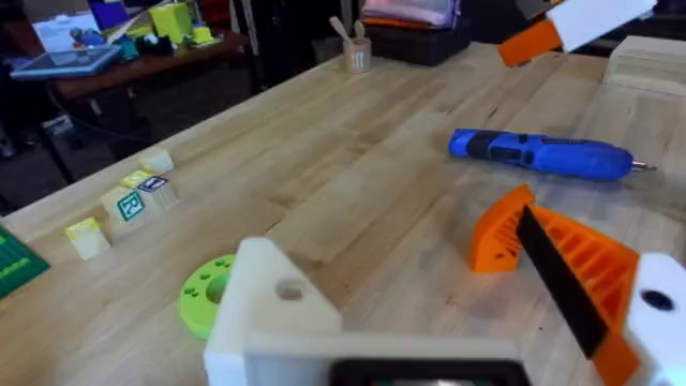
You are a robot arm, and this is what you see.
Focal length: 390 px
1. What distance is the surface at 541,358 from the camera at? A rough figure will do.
0.31 m
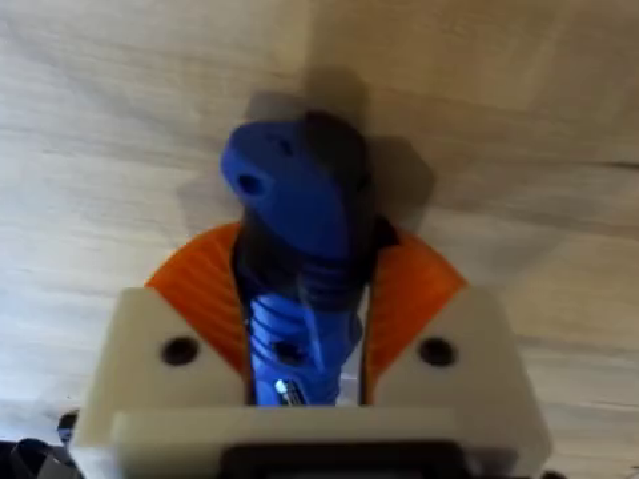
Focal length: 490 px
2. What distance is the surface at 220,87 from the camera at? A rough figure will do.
0.16 m
